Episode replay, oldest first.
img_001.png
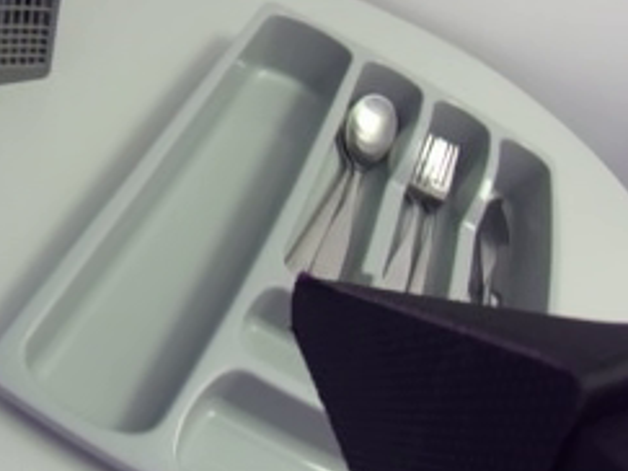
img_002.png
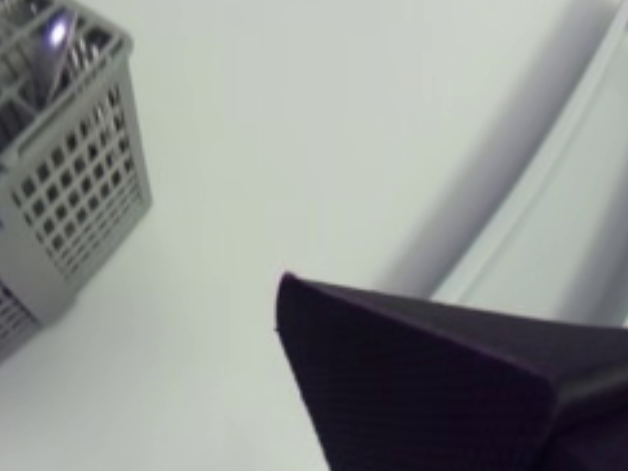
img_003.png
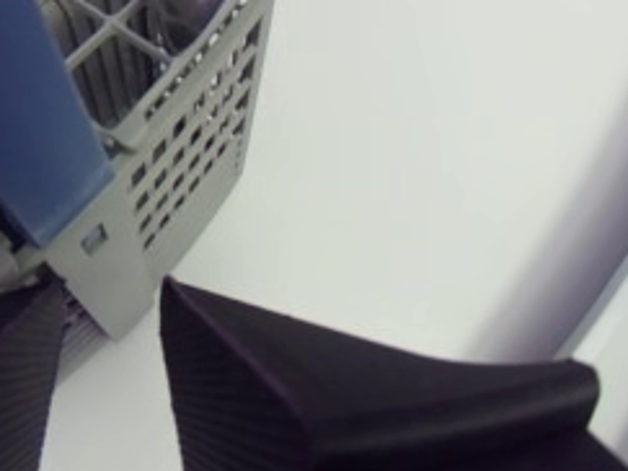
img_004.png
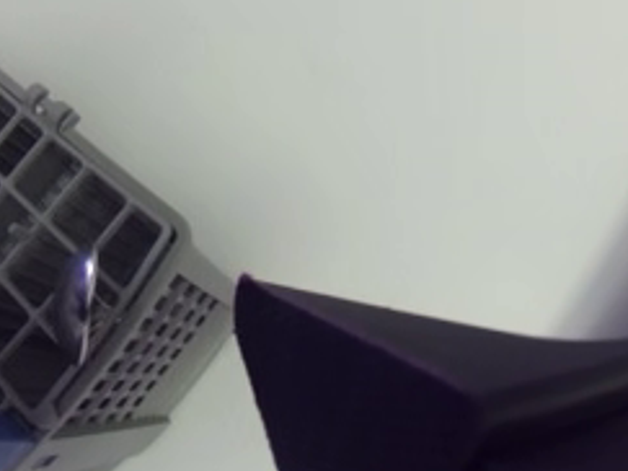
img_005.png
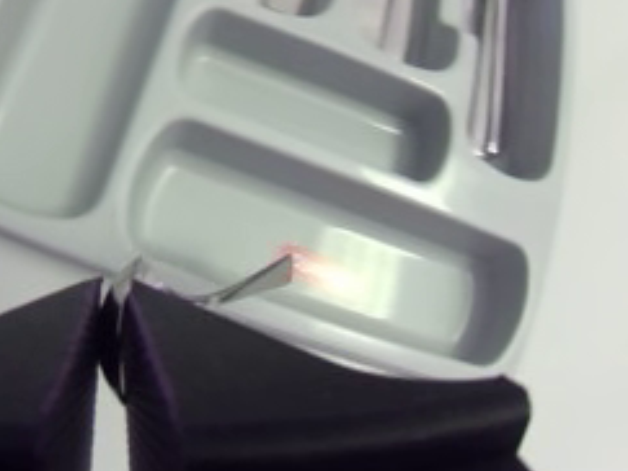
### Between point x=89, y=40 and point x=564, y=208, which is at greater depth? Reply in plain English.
Point x=564, y=208 is further.

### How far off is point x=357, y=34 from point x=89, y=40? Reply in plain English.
Around 12.8 cm.

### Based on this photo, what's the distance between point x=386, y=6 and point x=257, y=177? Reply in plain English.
Straight line: 12.7 cm.

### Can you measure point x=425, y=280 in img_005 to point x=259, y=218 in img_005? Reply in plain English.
I get 9.0 cm.

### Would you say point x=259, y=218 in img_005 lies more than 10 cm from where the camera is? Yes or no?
yes

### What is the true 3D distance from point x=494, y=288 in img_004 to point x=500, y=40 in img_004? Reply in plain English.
approx 11.9 cm

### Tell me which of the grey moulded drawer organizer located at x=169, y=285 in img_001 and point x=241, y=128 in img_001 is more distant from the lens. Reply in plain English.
Looks like point x=241, y=128 in img_001.

